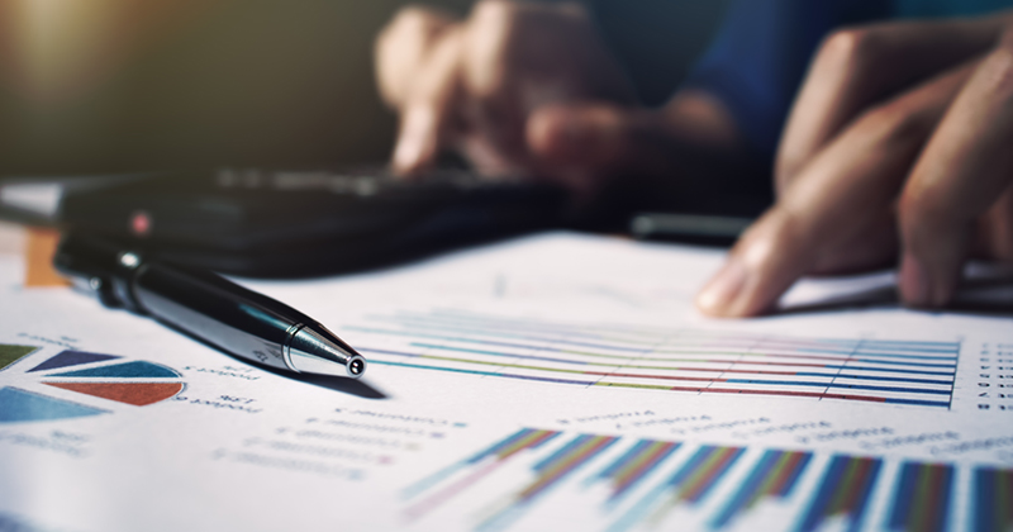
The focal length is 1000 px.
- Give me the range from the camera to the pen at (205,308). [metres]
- approx. 0.256 metres
